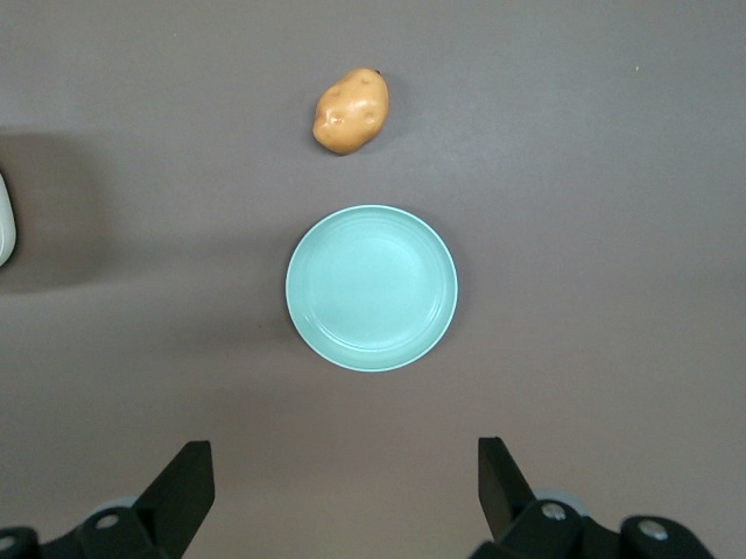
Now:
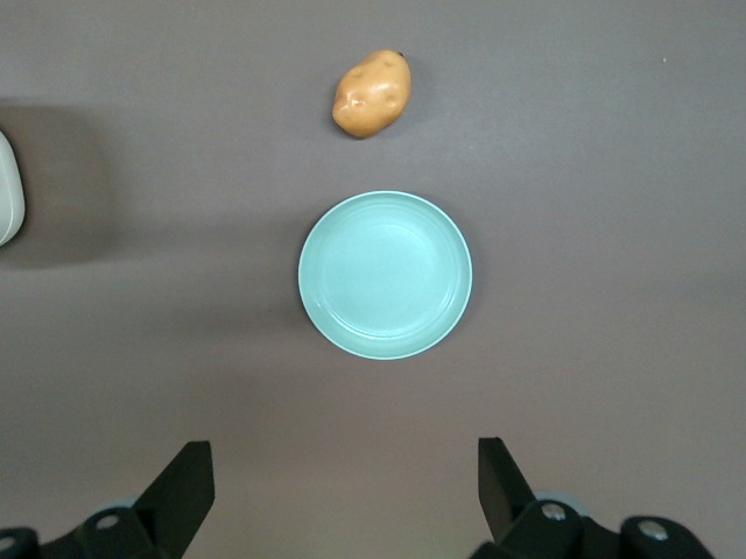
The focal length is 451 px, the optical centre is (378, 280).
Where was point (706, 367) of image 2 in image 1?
[696, 368]
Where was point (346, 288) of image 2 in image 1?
[334, 301]
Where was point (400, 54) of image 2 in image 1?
[377, 71]
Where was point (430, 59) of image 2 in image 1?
[408, 75]
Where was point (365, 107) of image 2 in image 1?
[344, 125]
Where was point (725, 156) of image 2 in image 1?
[703, 159]
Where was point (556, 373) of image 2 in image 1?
[546, 379]
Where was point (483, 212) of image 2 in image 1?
[466, 222]
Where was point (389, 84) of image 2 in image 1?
[367, 101]
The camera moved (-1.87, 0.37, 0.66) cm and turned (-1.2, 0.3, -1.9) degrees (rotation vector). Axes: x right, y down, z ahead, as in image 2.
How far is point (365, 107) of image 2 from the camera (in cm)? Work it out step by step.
In image 1: (344, 125)
Lens distortion: small
Without the rotation = (344, 125) rotated by (1.2, -0.3, 1.9) degrees = (347, 113)
Shift in x = 347 − 365 = -18 px
Pixels from centre = 347 − 378 = -31 px
Depth = (focal length × move right − pixels from centre × move ahead) / shift = (451 × (-1.87) − (-31) × 0.66) / (-18) = (-843.37 − (-20.46)) / (-18) = -822.91 / (-18) = 45.7 cm
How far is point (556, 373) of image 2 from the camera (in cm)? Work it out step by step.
In image 1: (546, 379)
Lens distortion: small
Without the rotation = (546, 379) rotated by (1.2, -0.3, 1.9) degrees = (539, 374)
Shift in x = 539 − 556 = -17 px
Pixels from centre = 539 − 378 = 161 px
Depth = (focal length × move right − pixels from centre × move ahead) / shift = (451 × (-1.87) − 161 × 0.66) / (-17) = (-843.37 − 106.26) / (-17) = -949.63 / (-17) = 55.9 cm
